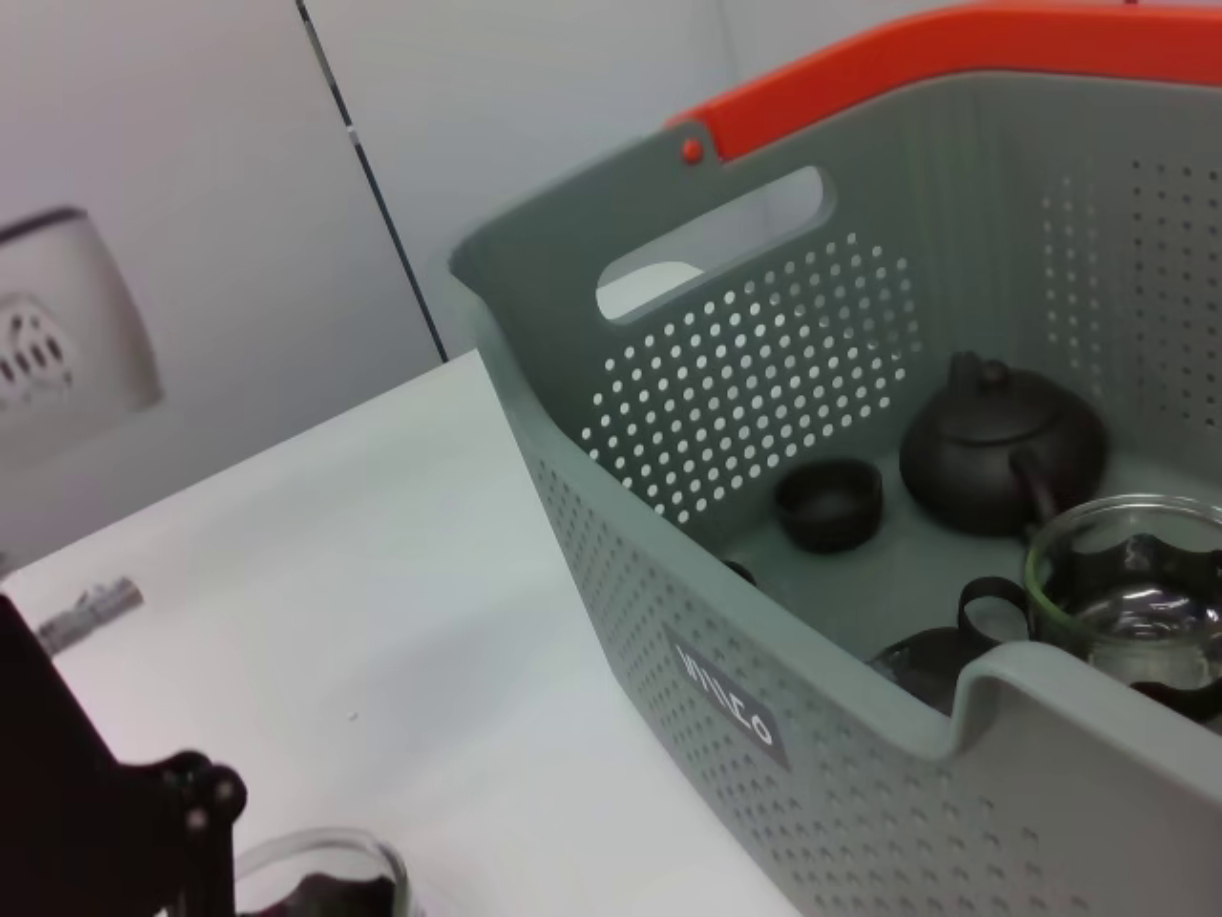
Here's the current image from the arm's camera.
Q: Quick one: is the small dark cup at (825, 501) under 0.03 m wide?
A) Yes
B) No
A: B)
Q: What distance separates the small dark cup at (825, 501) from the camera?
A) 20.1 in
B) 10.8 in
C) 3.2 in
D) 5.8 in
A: A)
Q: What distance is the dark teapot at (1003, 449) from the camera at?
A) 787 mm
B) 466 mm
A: B)
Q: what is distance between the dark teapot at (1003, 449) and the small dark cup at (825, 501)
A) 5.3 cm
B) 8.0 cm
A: B)
